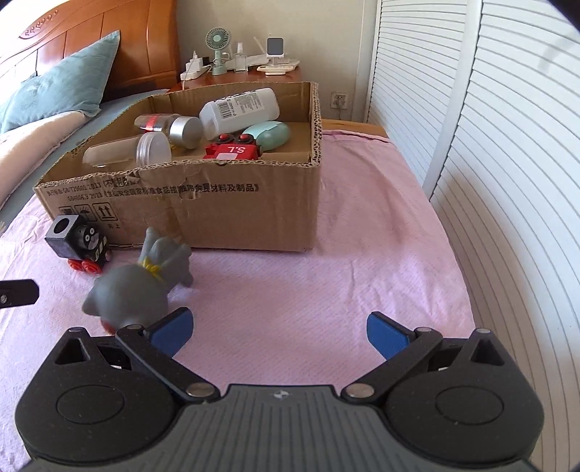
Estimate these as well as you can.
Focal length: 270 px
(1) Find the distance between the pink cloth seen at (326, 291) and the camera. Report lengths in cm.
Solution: 18.3 cm
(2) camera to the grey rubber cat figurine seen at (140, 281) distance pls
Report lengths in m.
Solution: 0.143 m
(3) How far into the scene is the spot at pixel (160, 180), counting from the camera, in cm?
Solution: 15.5 cm
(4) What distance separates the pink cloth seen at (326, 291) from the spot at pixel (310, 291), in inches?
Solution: 0.5 in
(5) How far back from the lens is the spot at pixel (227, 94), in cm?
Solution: 32.7 cm
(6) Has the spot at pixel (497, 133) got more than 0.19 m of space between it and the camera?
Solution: yep
